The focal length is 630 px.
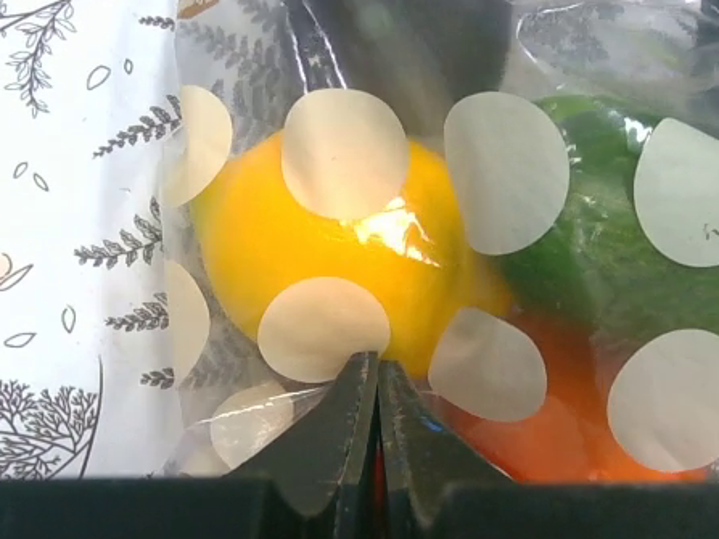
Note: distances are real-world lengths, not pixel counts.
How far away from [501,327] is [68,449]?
0.113 m

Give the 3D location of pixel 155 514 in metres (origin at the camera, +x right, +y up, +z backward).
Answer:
(-0.011, -0.013, -0.032)

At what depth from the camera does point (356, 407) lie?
10.7cm

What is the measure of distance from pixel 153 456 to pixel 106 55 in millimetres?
112

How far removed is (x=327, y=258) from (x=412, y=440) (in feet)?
0.169

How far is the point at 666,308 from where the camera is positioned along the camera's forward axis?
11.8cm

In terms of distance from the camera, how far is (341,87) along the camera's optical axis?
14.5cm

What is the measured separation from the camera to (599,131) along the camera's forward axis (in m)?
0.119

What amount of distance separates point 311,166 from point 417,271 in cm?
3.2

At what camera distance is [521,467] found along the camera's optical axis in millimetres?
129

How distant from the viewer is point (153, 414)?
17.1 cm

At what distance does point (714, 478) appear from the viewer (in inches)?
4.77

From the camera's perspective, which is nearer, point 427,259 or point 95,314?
point 427,259

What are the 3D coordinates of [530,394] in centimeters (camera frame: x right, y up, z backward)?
(3.5, -2.6, -12.7)

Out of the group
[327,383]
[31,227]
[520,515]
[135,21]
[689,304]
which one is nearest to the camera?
[520,515]

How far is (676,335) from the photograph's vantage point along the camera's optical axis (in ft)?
0.389

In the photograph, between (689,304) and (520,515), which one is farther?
(689,304)

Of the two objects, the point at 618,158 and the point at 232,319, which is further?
the point at 232,319

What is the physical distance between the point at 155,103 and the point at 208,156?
49 millimetres

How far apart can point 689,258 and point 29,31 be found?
17.2cm

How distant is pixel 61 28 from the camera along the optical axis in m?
0.176

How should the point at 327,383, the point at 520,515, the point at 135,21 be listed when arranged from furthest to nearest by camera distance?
the point at 135,21 → the point at 327,383 → the point at 520,515

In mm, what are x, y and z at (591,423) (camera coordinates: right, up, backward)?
(47, -31, -124)
